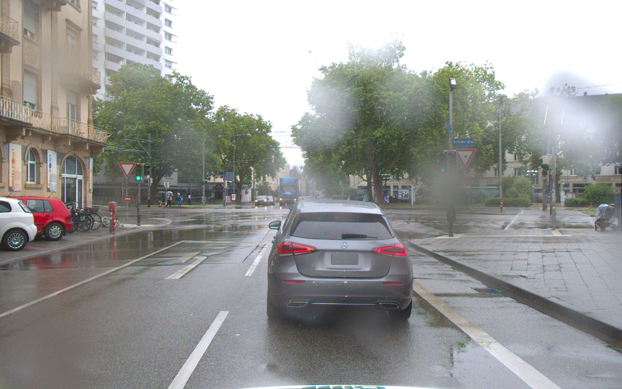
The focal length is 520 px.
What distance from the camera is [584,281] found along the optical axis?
851 cm

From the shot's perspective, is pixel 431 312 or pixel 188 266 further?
pixel 188 266

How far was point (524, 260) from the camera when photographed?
1133 cm

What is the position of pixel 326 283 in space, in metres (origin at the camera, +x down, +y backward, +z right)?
(0.95, -5.71, 0.11)

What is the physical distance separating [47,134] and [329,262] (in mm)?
26809

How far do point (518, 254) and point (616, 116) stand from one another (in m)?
6.12

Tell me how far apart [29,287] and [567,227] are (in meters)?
20.9

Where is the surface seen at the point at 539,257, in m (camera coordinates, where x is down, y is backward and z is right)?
(1.38, -11.51, 4.92)

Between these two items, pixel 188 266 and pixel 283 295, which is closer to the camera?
pixel 283 295

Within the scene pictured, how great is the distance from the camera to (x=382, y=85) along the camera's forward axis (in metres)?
61.4

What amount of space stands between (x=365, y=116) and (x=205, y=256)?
53523 mm

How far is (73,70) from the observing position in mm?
30841

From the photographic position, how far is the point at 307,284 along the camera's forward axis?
5.76 meters

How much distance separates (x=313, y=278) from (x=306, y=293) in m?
0.17

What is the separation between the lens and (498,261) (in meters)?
11.2

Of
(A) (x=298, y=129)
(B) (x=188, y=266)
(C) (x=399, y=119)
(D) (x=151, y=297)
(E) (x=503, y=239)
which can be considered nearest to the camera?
(D) (x=151, y=297)

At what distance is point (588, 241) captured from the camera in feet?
49.5

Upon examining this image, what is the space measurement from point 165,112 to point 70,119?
4595 centimetres

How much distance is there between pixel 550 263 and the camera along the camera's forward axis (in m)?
10.7

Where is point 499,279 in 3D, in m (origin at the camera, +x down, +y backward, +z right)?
(1.51, -9.41, 3.30)

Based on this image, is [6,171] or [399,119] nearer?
[6,171]

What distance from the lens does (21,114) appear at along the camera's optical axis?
25.6m

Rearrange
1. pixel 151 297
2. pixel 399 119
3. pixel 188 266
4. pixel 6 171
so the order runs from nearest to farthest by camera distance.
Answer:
pixel 151 297
pixel 188 266
pixel 6 171
pixel 399 119
